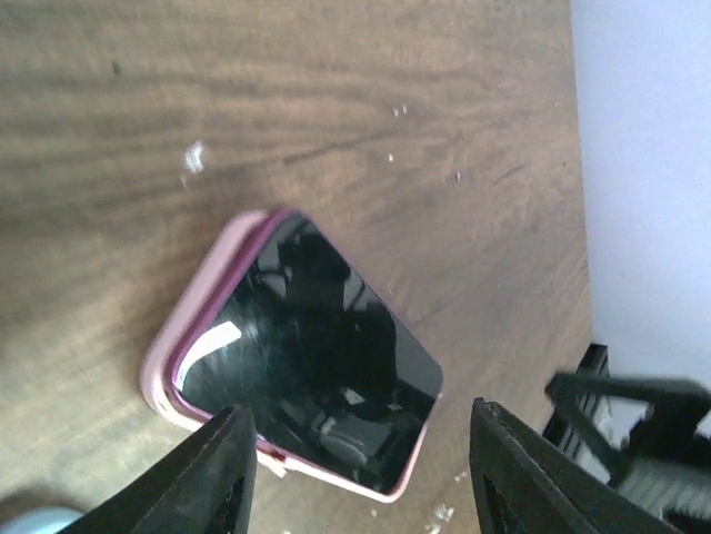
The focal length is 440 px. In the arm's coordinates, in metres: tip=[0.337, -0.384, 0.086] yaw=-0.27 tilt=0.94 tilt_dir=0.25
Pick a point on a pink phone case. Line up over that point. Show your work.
Pink phone case: pixel (248, 233)
Where the gripper would land: (218, 383)
Error right in the picture: about 0.015 m
Error up in the picture: about 0.047 m
Picture right, in the arm's axes = (cos(yaw), sin(yaw)) = (cos(-0.27), sin(-0.27)) = (0.964, -0.267)
Picture up, in the arm's axes = (-sin(yaw), cos(yaw)) = (0.267, 0.964)
Move = error right * picture right + error up * picture up = 0.015 * (0.964, -0.267) + 0.047 * (0.267, 0.964) = (0.027, 0.041) m
New position = tip + move = (0.337, -0.384) + (0.027, 0.041) = (0.364, -0.343) m
Length of the move = sqrt(0.027^2 + 0.041^2) = 0.049 m
Lined up before the move (within 0.02 m)? 0.049 >= 0.02, so no
